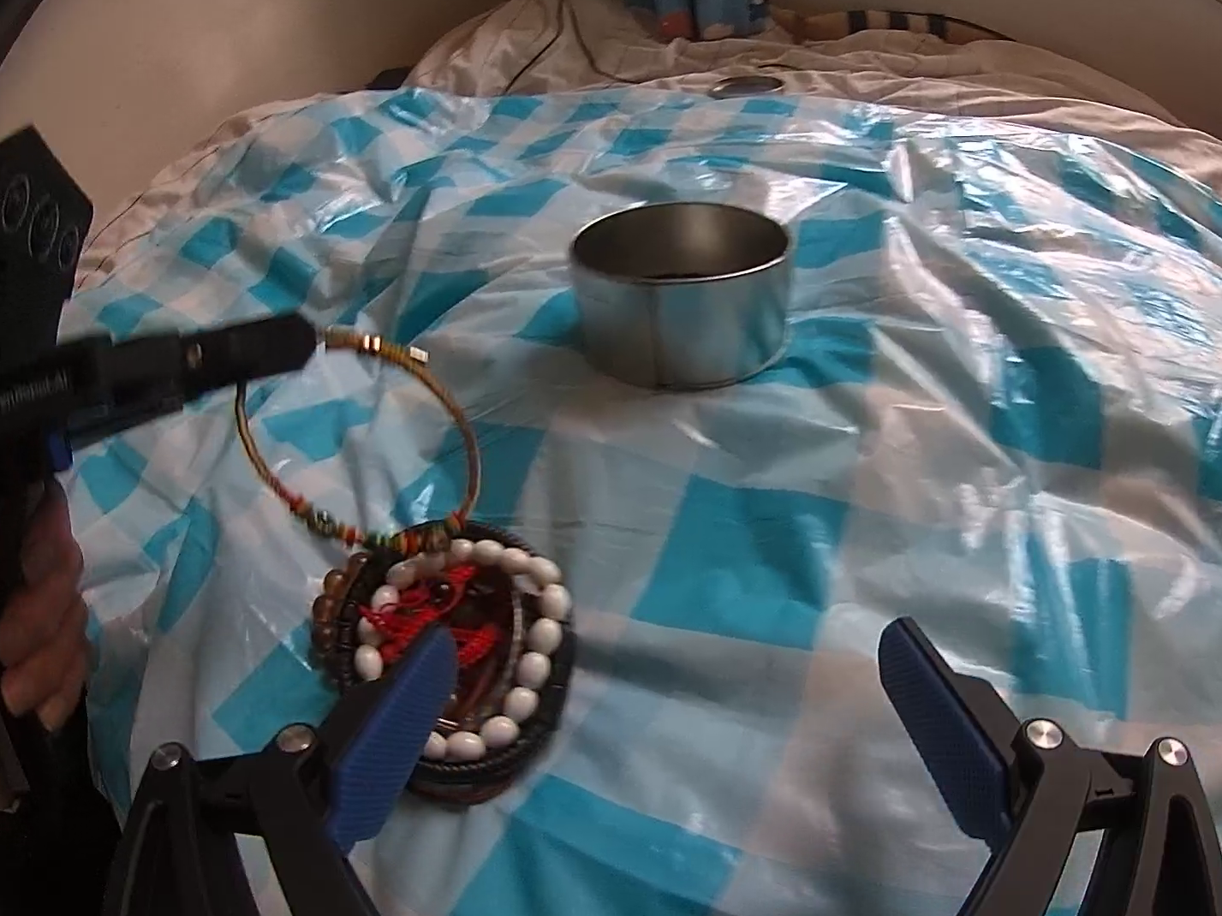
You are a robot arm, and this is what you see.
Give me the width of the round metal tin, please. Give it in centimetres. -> Approx. 9cm
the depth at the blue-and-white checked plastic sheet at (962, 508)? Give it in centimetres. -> Approx. 15cm
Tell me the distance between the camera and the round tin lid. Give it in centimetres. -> Approx. 55cm
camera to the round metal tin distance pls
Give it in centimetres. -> Approx. 19cm
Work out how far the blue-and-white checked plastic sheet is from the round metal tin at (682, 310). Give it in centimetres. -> Approx. 12cm
